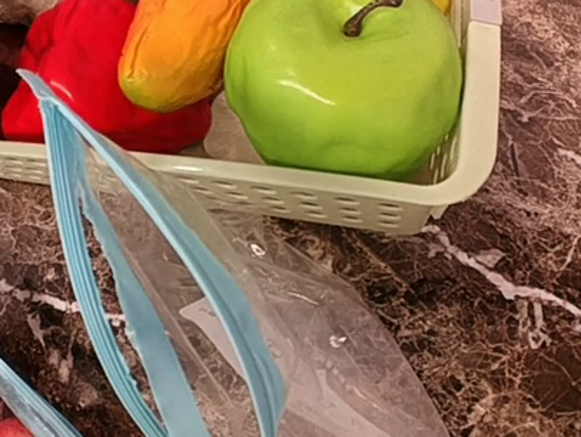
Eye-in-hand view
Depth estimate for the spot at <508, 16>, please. approx. 23.6 cm
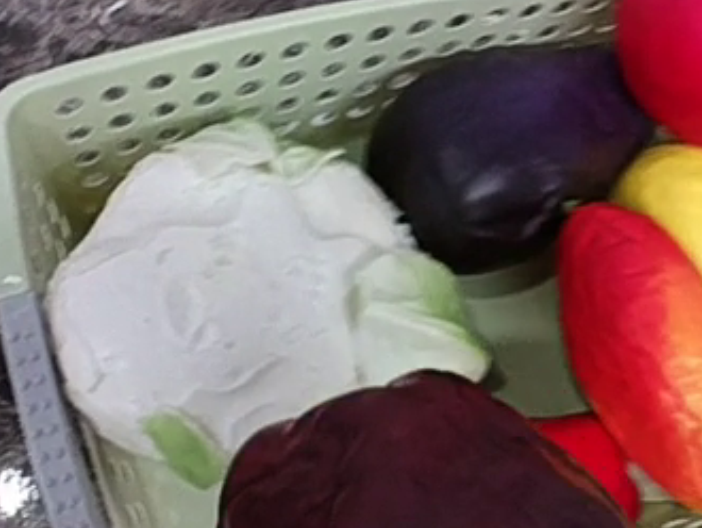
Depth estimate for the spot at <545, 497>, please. approx. 8.9 cm
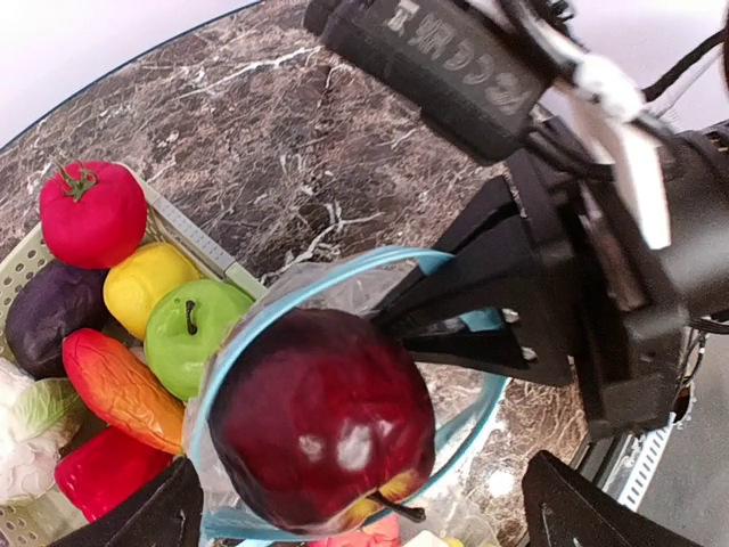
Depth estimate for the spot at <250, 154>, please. approx. 38.2 cm
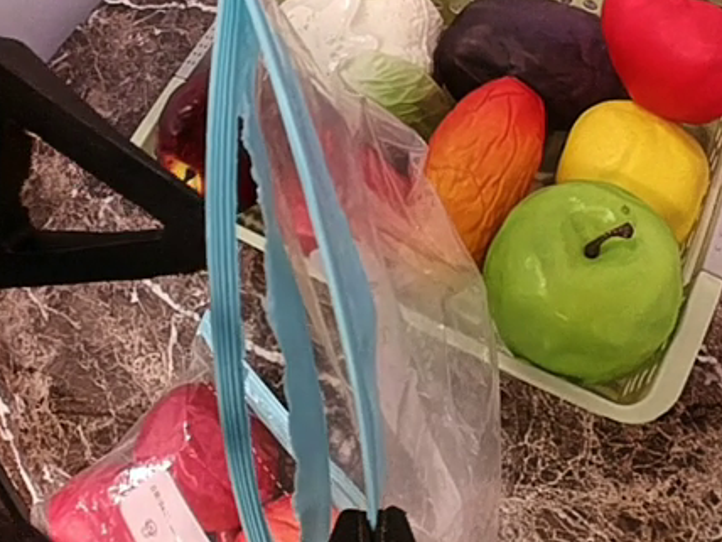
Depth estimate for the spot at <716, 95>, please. approx. 19.2 cm
